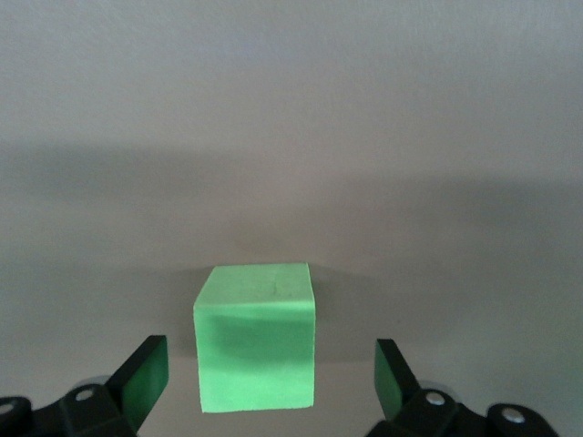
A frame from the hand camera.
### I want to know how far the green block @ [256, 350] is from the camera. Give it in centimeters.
The camera is 16.8 cm from the green block @ [256, 350].

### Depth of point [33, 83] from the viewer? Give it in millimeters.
That's 186 mm.

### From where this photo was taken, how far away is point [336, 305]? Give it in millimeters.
Roughly 236 mm from the viewpoint.

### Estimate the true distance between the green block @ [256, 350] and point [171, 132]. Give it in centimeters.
The distance is about 12.5 cm.

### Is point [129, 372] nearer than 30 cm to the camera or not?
Yes

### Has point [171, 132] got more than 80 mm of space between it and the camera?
Yes

